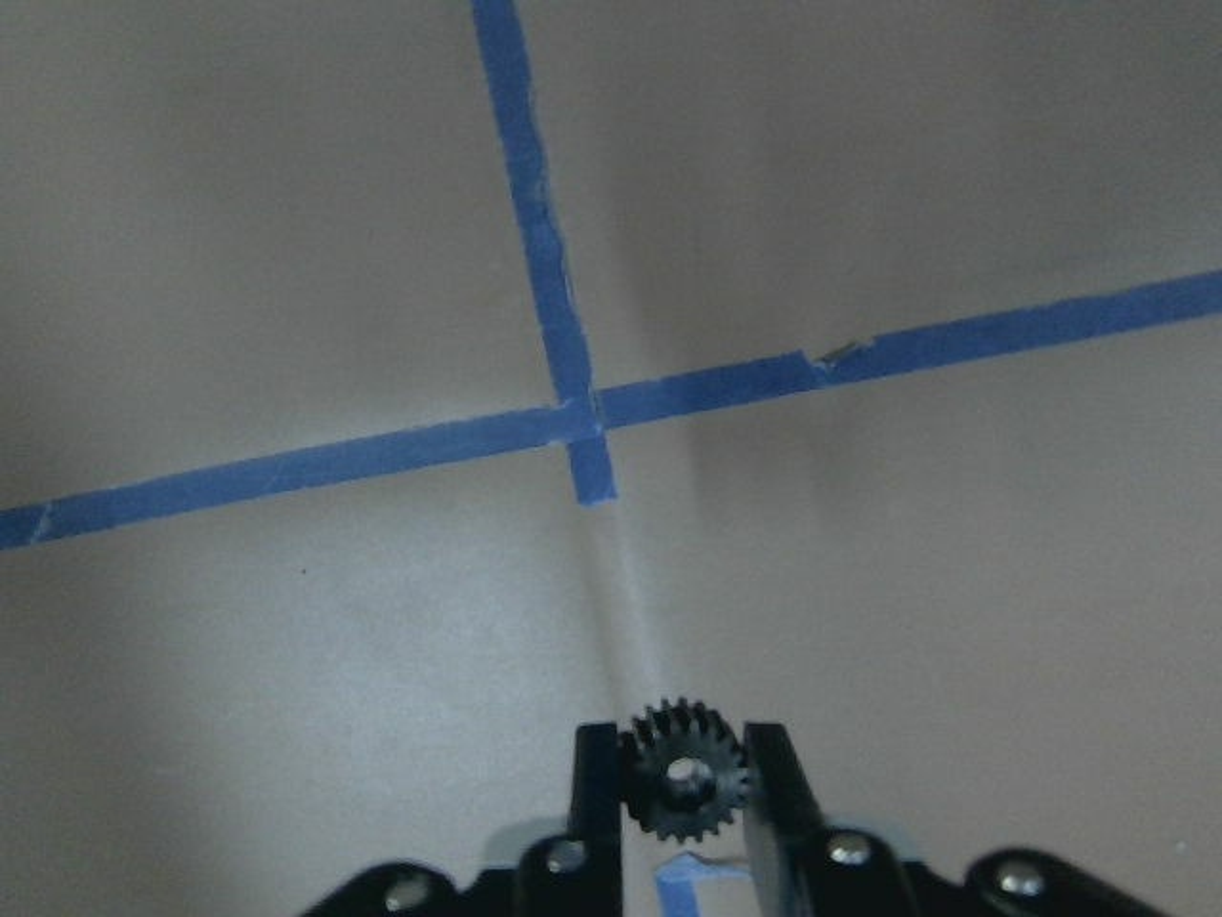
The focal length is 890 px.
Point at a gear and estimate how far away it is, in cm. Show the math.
Pixel: (680, 755)
Edge pixels: (679, 702), (689, 837)
Apparent size = √((689 - 679)² + (837 - 702)²) = 135 px
Actual size ≈ 2.0 cm
Distance from the camera = focal length × actual size / apparent size = 890 × 2.0 / 135 = 13.2 cm
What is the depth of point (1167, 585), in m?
0.22
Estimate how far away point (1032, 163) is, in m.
0.20
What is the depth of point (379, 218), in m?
0.20
